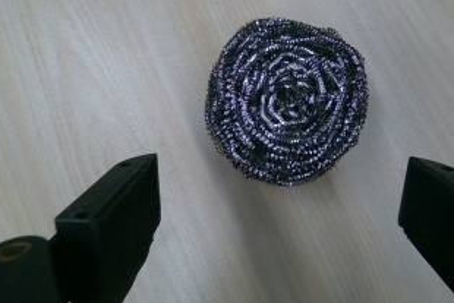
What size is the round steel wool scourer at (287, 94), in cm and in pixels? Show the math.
Physical size: about 5.5 cm
Opposite edges: (269, 181), (303, 24)
Size in pixels = sqrt((303 - 269)^2 + (181 - 24)^2) = 161 px
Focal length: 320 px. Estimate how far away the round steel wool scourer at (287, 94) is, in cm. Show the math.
Depth = focal length * physical size / size in pixels = 320 * 5.5 / 161 = 10.9 cm
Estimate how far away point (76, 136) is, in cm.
14.6
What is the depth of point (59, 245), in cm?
6.2
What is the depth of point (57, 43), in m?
0.15
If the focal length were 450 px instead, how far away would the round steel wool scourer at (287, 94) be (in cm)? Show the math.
Depth = focal length * physical size / size in pixels = 450 * 5.5 / 161 = 15.4 cm
